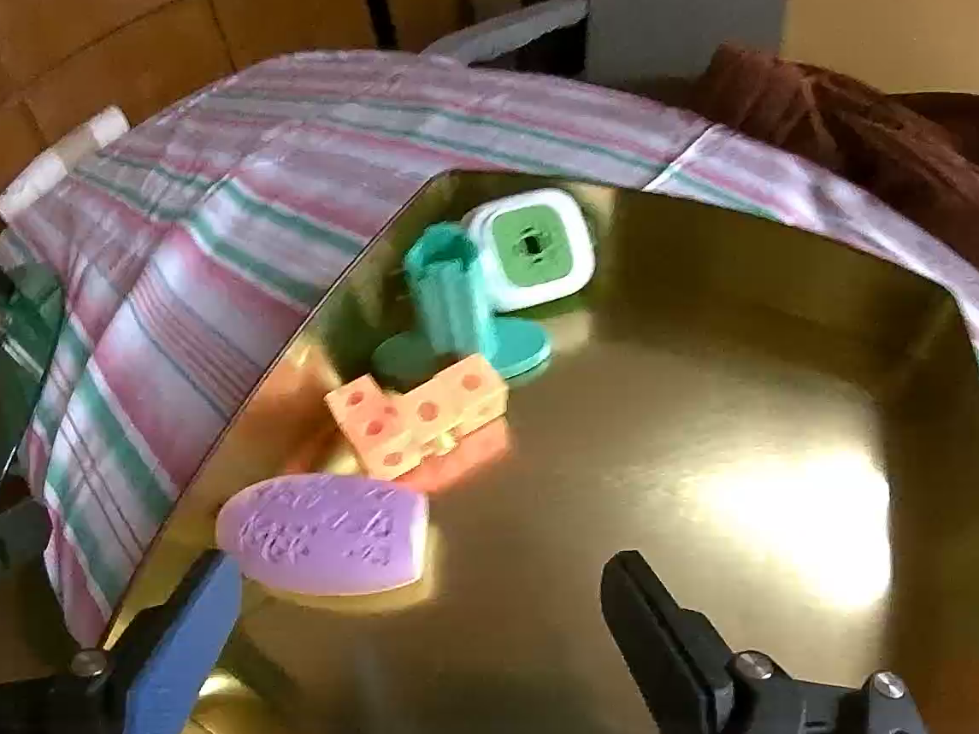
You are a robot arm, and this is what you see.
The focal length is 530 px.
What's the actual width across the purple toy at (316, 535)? 1.6 in
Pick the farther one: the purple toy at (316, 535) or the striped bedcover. the striped bedcover
